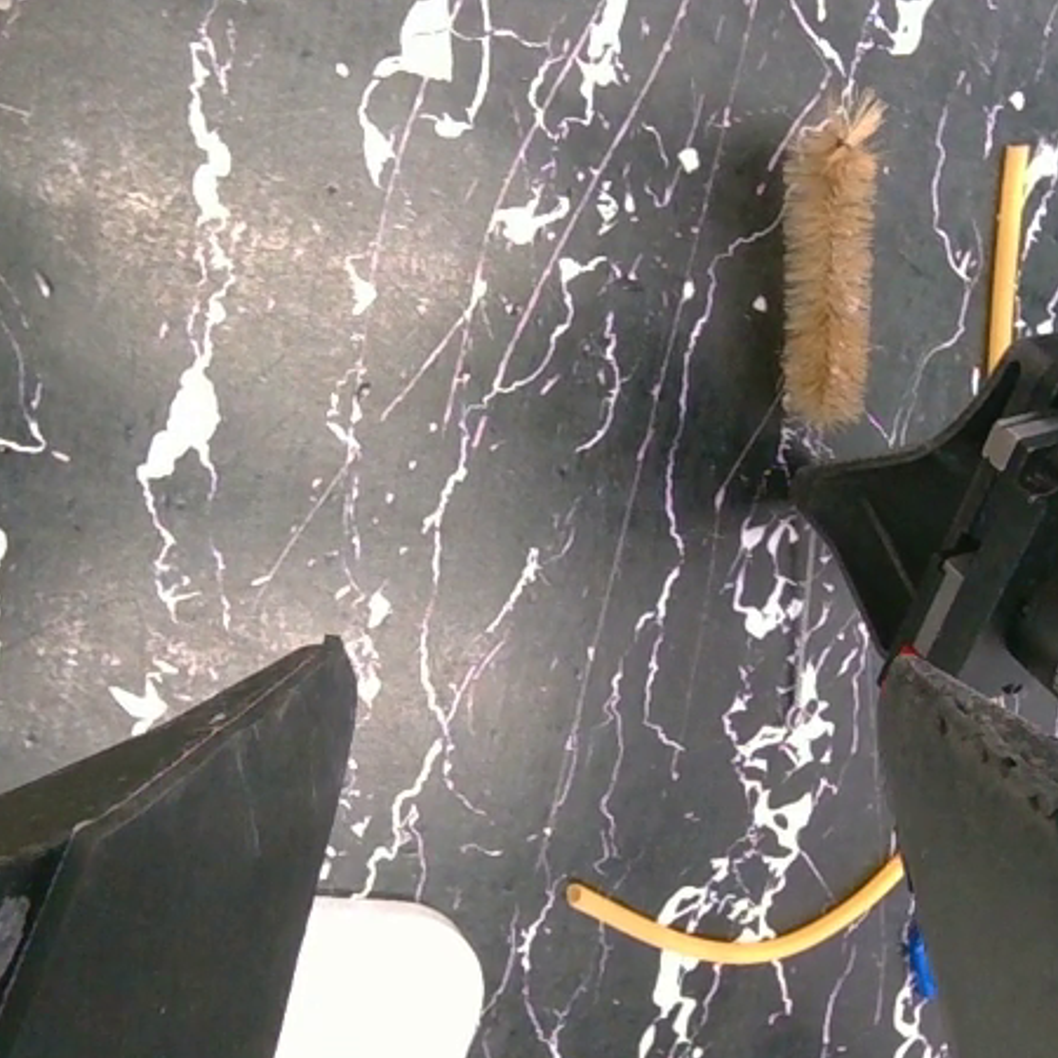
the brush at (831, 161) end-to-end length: 101mm
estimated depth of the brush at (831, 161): 280mm
